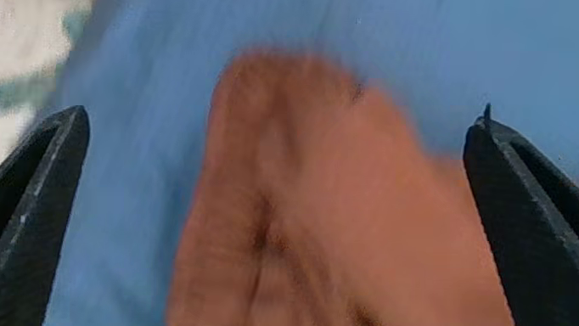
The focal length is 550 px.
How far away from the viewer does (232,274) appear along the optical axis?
24.4 cm

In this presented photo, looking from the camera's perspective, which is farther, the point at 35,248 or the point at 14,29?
the point at 14,29

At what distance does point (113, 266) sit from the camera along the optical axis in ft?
0.886

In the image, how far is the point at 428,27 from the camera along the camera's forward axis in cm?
33.2

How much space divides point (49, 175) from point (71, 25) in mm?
861

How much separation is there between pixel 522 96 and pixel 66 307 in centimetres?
28.1

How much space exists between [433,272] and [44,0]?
828mm

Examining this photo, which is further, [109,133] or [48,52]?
[48,52]

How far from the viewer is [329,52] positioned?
314mm

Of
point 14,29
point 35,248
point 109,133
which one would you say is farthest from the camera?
point 14,29

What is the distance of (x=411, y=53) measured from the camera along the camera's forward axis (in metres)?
0.327

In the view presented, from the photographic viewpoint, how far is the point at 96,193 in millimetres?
275

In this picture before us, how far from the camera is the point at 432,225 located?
26.5cm

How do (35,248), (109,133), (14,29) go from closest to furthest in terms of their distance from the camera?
1. (35,248)
2. (109,133)
3. (14,29)

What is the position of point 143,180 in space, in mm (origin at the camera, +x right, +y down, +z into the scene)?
(-76, 9, 280)

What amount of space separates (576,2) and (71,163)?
334 mm

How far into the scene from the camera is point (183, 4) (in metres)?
0.294

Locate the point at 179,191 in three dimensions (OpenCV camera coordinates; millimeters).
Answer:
(-58, 15, 283)

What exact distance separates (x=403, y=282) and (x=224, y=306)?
82mm

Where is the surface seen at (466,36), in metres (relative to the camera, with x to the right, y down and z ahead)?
(0.105, -0.076, 0.336)

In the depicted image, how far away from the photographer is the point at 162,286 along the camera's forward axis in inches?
10.80
